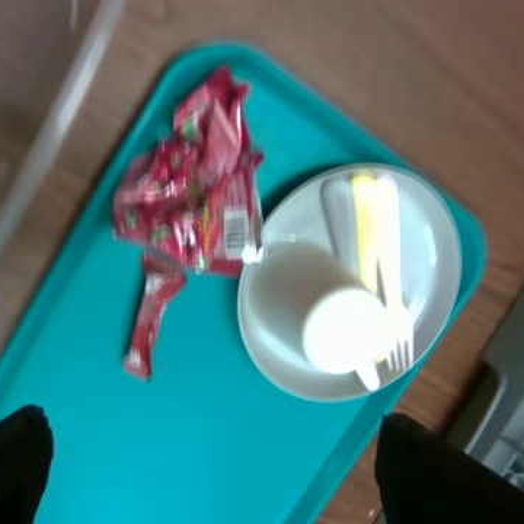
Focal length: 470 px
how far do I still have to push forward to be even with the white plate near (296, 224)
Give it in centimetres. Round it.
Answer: 25 cm.
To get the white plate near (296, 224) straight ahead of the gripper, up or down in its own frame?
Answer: Down.
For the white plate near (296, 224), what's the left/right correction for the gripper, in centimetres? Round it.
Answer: 6 cm right.
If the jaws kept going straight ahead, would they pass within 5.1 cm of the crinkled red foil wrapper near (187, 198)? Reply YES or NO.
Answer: YES.
